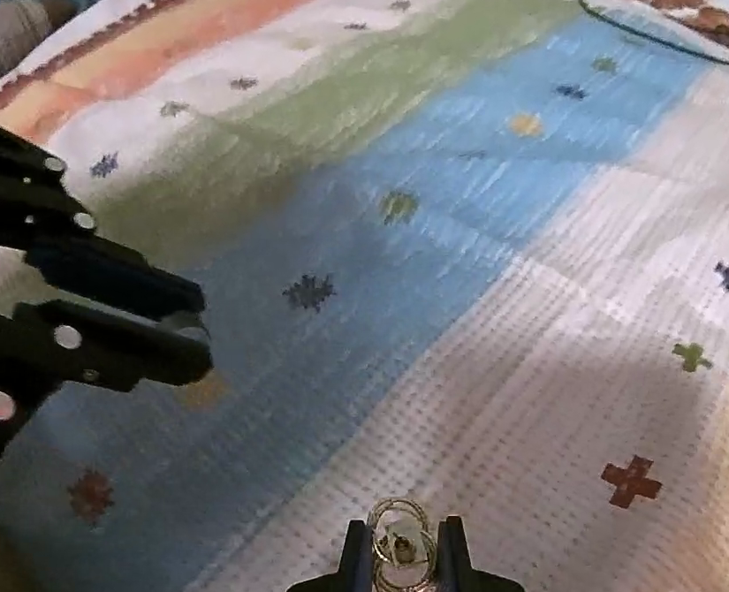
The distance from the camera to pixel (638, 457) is 16 centimeters.
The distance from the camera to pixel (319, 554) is 15 centimeters.
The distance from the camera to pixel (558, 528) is 14 centimeters.
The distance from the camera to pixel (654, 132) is 29 centimeters.
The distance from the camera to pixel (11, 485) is 17 centimeters.
